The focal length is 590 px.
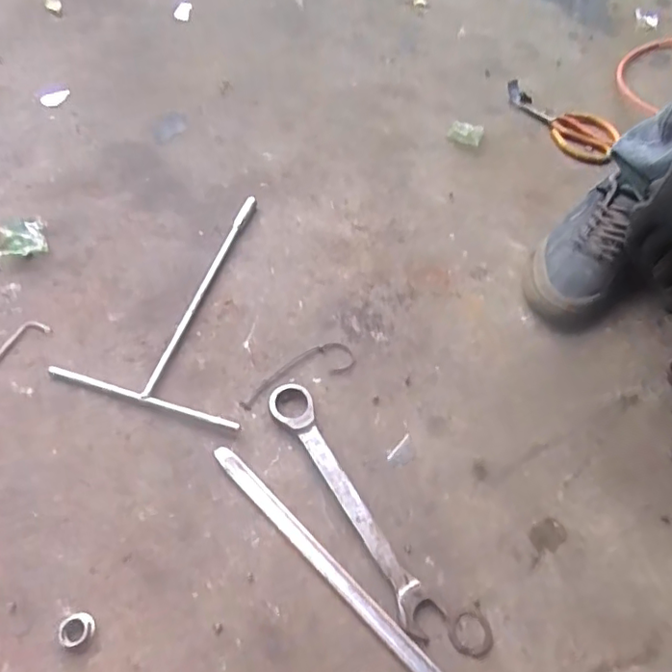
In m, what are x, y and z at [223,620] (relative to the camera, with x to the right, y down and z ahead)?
(-0.093, 0.236, 0.485)

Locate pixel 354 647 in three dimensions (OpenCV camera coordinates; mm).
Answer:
(15, 256, 480)

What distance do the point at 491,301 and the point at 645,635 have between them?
14.30 inches

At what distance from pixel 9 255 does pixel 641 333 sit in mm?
731

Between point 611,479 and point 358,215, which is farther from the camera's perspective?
point 358,215

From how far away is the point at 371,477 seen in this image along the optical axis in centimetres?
56.0

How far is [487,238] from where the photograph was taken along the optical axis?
0.743 metres

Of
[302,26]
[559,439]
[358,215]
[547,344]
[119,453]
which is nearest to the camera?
[119,453]

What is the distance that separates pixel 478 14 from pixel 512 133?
299 millimetres

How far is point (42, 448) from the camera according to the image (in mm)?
539

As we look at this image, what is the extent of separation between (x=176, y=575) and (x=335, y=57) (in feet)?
2.643

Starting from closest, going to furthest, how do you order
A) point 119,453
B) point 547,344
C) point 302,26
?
point 119,453
point 547,344
point 302,26

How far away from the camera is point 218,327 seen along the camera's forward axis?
63.8 centimetres

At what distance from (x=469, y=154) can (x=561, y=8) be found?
1.441 feet

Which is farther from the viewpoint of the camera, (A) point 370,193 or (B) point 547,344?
(A) point 370,193

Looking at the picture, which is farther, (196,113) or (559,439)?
(196,113)

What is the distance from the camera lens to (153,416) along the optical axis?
56.2 centimetres

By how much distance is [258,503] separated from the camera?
530 mm

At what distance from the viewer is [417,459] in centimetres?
57.1

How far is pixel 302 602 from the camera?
0.496m

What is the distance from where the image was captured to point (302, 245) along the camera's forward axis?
71.4 cm

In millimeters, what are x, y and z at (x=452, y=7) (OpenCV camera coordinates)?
(201, -570, 1014)

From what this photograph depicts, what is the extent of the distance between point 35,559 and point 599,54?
1095mm
